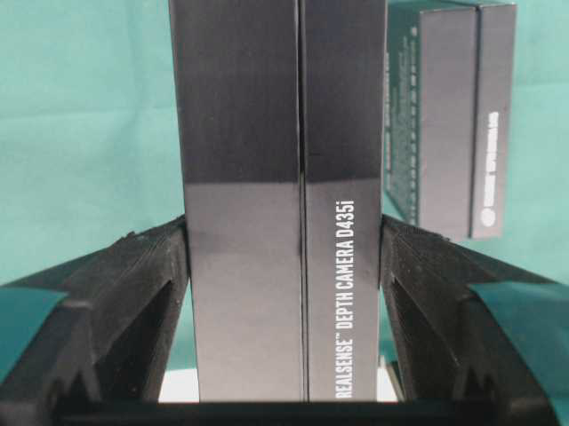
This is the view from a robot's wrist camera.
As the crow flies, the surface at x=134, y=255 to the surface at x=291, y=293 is 2.0in.
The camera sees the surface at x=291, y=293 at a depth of 6.2in.
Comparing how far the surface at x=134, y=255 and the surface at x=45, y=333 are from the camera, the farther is the surface at x=134, y=255.
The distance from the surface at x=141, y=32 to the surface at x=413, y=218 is 8.8in.
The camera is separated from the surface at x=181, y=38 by 5.4in.
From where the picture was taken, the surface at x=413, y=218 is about 14.6in away.
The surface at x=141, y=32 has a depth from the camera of 15.2in.
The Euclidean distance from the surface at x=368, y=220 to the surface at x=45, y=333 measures 3.6in.
